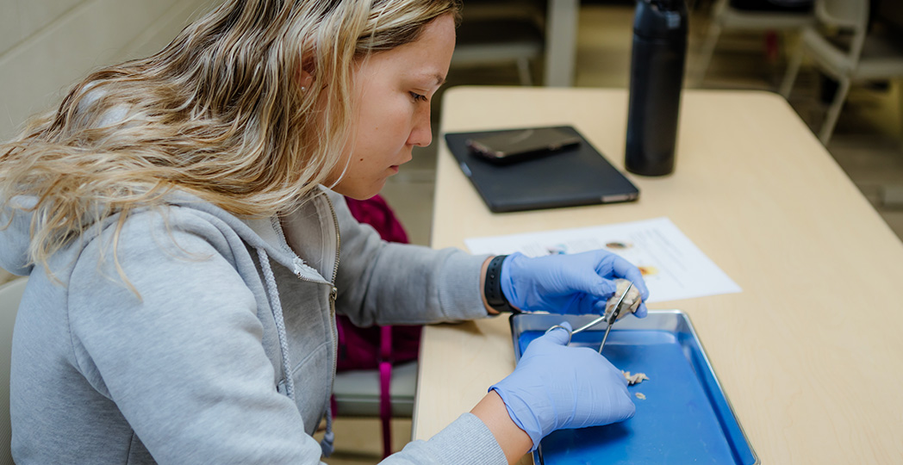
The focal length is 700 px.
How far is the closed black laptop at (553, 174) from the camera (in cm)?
121.9
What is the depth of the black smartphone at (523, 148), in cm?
132.7
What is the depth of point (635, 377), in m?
0.780
